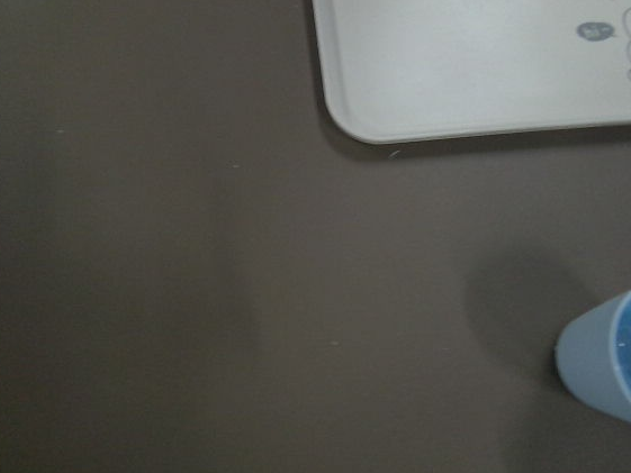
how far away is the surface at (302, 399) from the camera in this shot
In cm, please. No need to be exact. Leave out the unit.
29
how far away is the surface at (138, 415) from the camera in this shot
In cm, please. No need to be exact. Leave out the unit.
29
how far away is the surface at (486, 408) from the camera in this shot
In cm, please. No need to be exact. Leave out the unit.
29
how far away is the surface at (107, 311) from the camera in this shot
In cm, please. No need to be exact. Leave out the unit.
30
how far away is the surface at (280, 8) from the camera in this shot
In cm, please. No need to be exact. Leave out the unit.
36
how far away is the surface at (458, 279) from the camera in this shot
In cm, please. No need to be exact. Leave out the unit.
31
